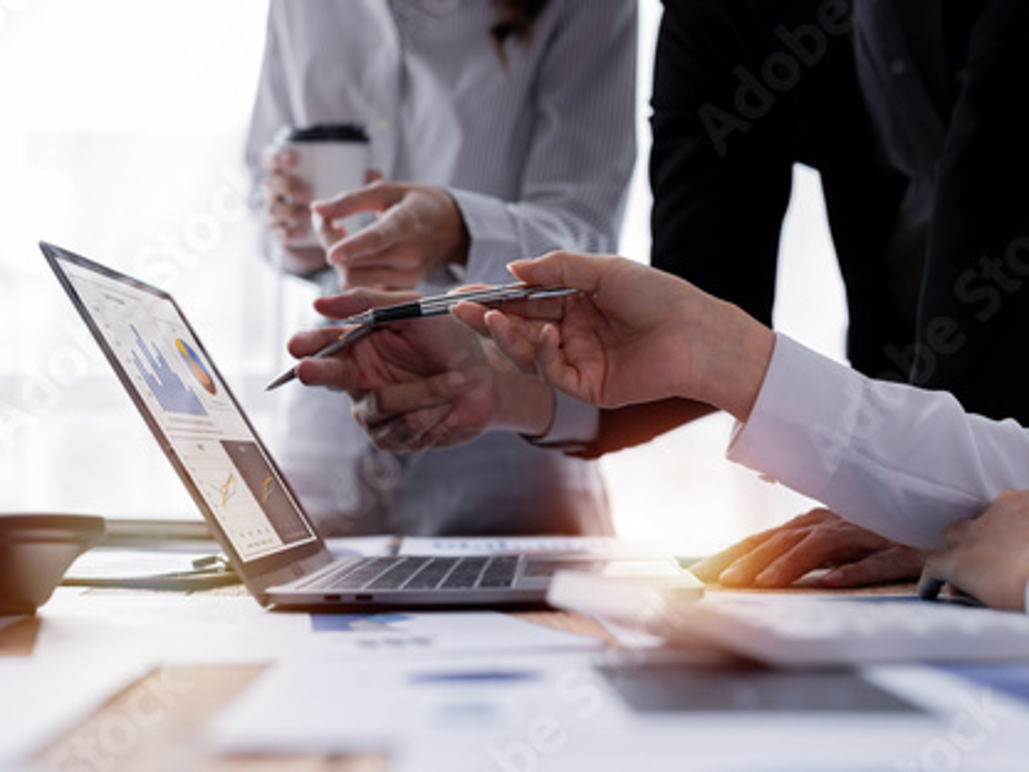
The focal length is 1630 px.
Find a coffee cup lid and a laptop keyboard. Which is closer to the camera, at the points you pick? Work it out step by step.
Coffee cup lid: pixel (325, 132), depth ≈ 129.6 cm
Laptop keyboard: pixel (424, 572), depth ≈ 101.4 cm
Compare the depths: 101.4 < 129.6
Answer: laptop keyboard
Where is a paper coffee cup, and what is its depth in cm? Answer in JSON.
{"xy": [327, 164], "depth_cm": 128.9}
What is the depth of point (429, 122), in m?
1.493
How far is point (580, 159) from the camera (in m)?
1.458
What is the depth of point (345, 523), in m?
1.411
